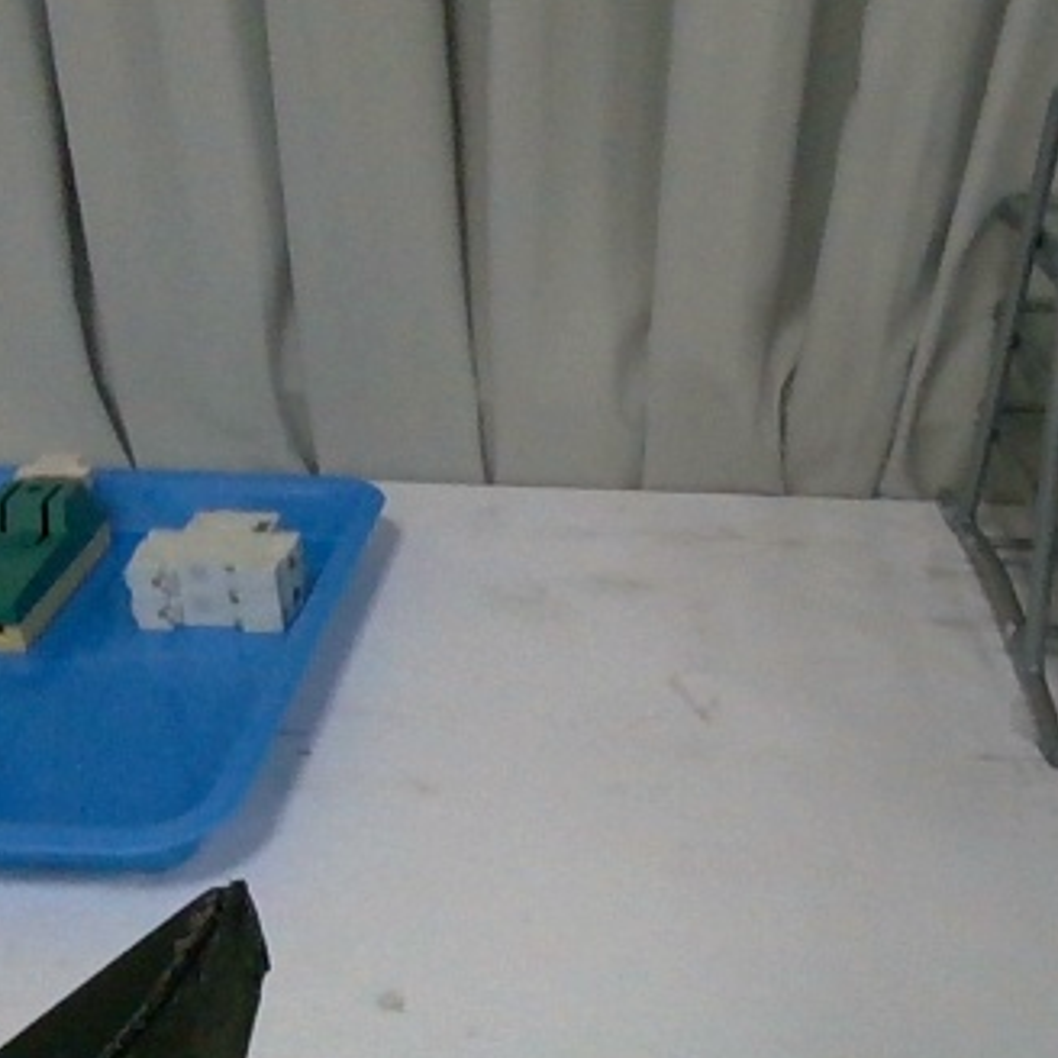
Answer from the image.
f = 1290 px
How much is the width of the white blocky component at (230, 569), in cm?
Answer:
Something like 8.3 centimetres.
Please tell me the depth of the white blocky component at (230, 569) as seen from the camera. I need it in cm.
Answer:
Looks like 62.7 centimetres.
